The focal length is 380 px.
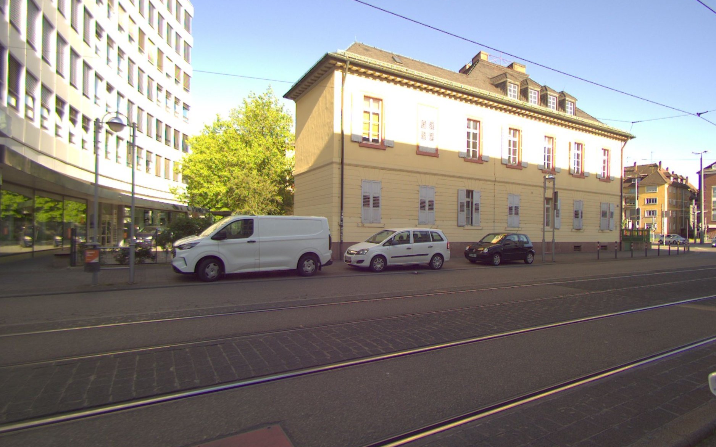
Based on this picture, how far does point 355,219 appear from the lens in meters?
18.2

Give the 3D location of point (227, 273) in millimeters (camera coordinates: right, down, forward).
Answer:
(-4141, 1514, 11963)

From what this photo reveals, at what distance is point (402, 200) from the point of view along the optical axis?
19.6 meters

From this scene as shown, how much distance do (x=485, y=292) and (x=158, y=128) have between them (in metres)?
37.4

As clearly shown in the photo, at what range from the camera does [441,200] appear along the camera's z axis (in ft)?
68.5

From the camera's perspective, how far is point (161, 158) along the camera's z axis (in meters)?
36.7

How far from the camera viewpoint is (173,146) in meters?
39.0

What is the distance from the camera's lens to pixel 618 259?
778 inches

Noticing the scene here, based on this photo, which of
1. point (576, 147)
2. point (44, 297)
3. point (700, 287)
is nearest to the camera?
point (44, 297)

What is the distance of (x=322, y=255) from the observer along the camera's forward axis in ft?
42.0

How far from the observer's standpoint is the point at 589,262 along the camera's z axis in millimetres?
17733

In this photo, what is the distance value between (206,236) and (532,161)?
21570 millimetres

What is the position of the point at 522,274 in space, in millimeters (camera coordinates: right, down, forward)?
(5677, 1683, 12887)

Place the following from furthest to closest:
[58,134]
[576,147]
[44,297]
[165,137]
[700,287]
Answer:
[165,137], [576,147], [58,134], [700,287], [44,297]

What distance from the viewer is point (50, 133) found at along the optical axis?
19.4 meters

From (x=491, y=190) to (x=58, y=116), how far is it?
82.3 feet

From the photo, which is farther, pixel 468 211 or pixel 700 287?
pixel 468 211

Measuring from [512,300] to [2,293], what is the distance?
1090 centimetres

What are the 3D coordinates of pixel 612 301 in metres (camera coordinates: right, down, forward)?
(5.01, 1.48, 7.30)

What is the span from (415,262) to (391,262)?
109 centimetres

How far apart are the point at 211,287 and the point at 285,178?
22.4 meters

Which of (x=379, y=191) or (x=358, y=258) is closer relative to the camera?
(x=358, y=258)

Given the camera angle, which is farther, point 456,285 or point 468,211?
point 468,211
